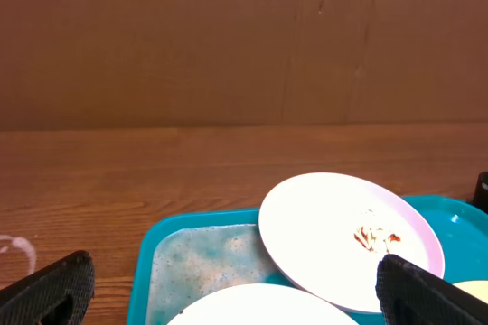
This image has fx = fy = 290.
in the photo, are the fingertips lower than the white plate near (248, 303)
No.
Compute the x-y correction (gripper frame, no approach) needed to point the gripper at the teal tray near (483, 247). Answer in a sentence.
Shift 281 millimetres right and 159 millimetres down.
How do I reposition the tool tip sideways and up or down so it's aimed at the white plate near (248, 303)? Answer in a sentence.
Slide 9 millimetres right and 114 millimetres down.
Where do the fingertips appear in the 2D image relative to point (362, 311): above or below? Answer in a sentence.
The fingertips appear above point (362, 311) in the 2D image.
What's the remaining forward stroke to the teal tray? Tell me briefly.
184 millimetres along the approach axis.
